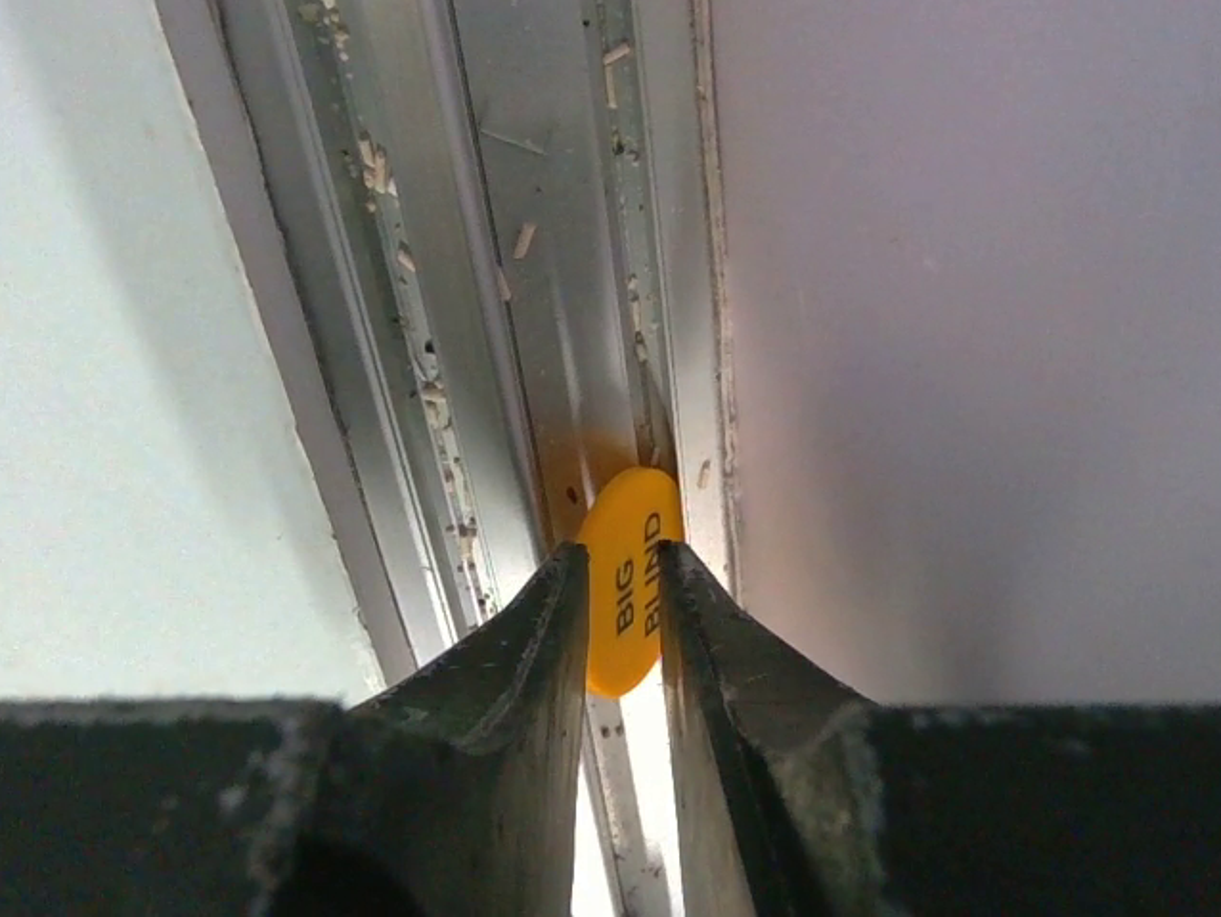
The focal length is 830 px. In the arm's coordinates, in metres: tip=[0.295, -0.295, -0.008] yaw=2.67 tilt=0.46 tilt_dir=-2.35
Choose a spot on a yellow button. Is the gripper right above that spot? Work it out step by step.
Yellow button: pixel (632, 519)
Going straight down, the gripper lands at: (610, 513)
Error right in the picture ≈ 0.004 m
Error up in the picture ≈ -0.002 m
Picture right, in the arm's axes = (cos(yaw), sin(yaw)) = (cos(2.67), sin(2.67)) = (-0.891, 0.454)
Picture up, in the arm's axes = (-sin(yaw), cos(yaw)) = (-0.454, -0.891)
Move = error right × picture right + error up × picture up = 0.004 × (-0.891, 0.454) + (-0.002) × (-0.454, -0.891) = (-0.003, 0.004) m
Target = tip + move = (0.295, -0.295) + (-0.003, 0.004) = (0.292, -0.291) m
Distance to move = √((-0.003)² + 0.004²) = 0.005 m
Lined up (within 0.02 m)? 0.005 < 0.02, so yes
